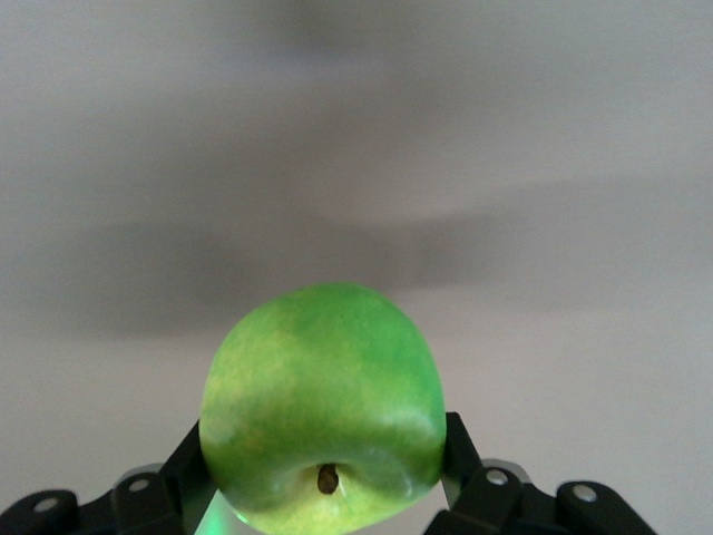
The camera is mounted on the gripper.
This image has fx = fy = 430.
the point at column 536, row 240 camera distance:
22 cm
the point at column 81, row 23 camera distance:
17 cm
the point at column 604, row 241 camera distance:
22 cm
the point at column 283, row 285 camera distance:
25 cm
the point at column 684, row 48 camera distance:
17 cm
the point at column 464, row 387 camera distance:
30 cm
